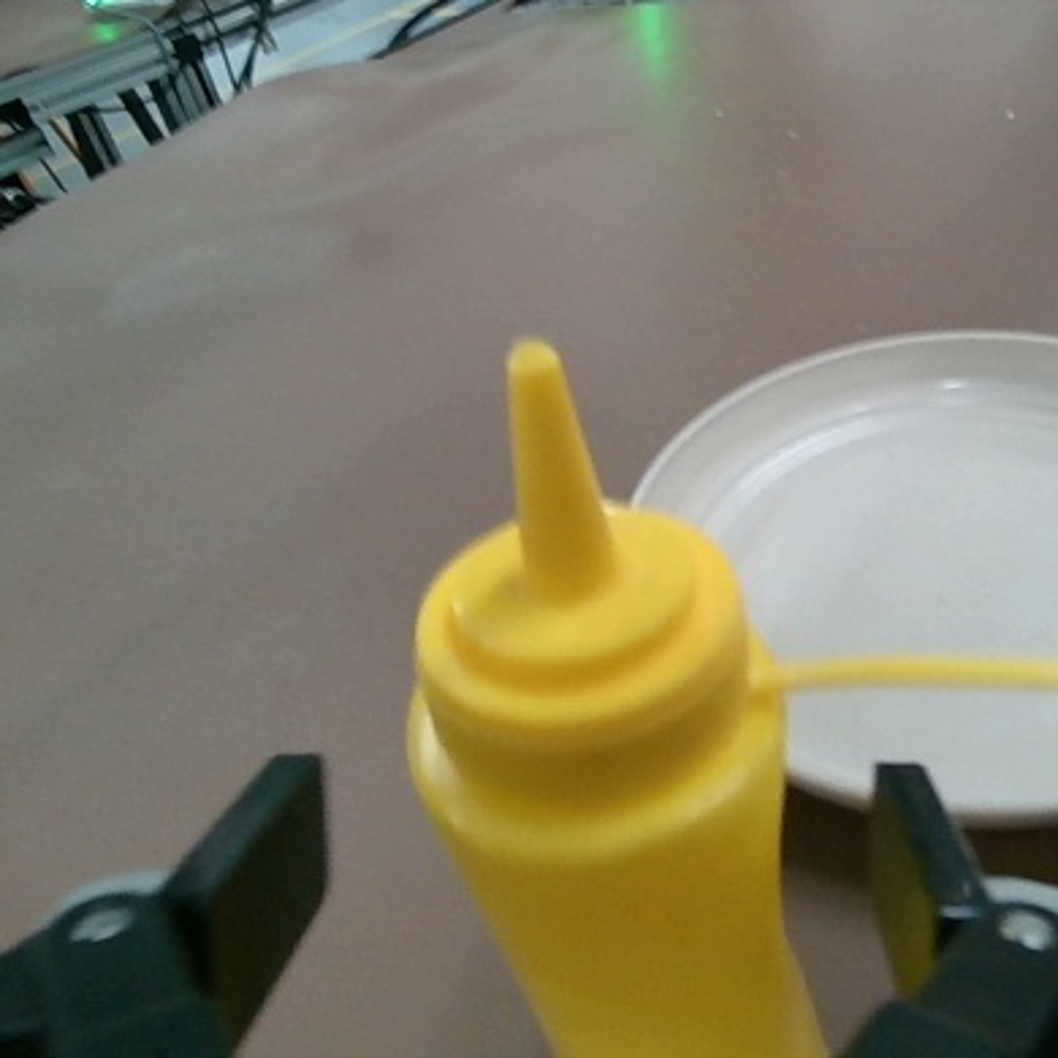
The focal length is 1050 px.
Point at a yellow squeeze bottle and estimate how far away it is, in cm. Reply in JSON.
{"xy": [595, 712], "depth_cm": 11.6}
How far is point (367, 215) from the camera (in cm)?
66.3
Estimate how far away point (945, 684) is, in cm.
26.9
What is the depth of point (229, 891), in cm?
11.7
